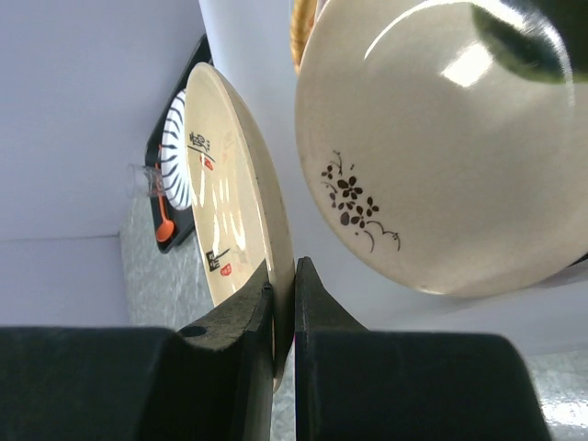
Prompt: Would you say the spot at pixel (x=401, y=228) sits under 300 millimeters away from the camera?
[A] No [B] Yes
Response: [B] Yes

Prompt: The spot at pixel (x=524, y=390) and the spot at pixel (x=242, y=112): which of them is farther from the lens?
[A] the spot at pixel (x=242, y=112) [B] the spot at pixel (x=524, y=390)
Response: [A] the spot at pixel (x=242, y=112)

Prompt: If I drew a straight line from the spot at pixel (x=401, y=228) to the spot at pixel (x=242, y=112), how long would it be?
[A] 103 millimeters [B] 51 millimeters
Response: [A] 103 millimeters

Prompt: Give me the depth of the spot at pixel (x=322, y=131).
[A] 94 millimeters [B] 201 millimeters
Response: [B] 201 millimeters

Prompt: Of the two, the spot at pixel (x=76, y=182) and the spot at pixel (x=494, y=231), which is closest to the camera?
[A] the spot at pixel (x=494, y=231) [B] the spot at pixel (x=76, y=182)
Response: [A] the spot at pixel (x=494, y=231)

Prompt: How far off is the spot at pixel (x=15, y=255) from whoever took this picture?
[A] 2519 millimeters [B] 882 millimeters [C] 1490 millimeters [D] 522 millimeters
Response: [B] 882 millimeters

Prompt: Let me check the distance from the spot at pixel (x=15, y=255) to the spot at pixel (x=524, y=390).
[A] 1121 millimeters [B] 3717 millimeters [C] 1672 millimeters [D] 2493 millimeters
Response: [A] 1121 millimeters

